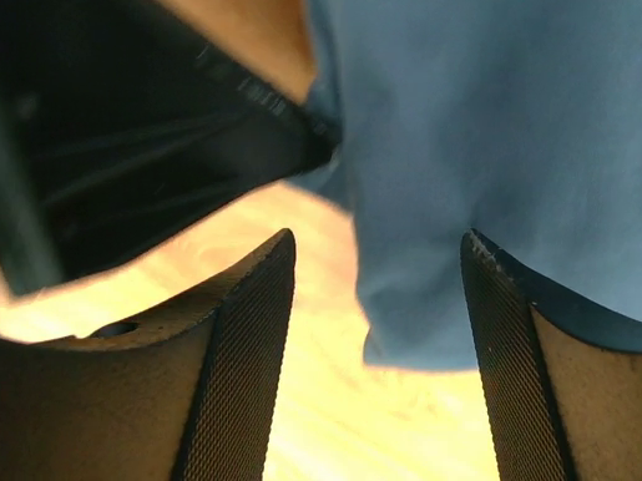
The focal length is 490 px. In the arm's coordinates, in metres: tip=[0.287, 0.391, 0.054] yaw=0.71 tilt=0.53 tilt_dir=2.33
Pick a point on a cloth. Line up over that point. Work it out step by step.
Cloth: at (552, 60)
Going straight down, the gripper lands at: (378, 245)
Gap right in the picture ≈ 0.048 m
Gap up in the picture ≈ 0.055 m
Picture right, in the arm's axes = (cos(yaw), sin(yaw)) = (cos(0.71), sin(0.71)) = (0.758, 0.652)
Picture up, in the arm's axes = (-sin(yaw), cos(yaw)) = (-0.652, 0.758)
Move = gap right × picture right + gap up × picture up = 0.048 × (0.758, 0.652) + 0.055 × (-0.652, 0.758) = (0.001, 0.073) m
Target = tip + move = (0.287, 0.391) + (0.001, 0.073) = (0.288, 0.464) m
Length of the move = √(0.001² + 0.073²) = 0.073 m
Lined up before the move (within 0.02 m)? 0.073 ≥ 0.02, so no
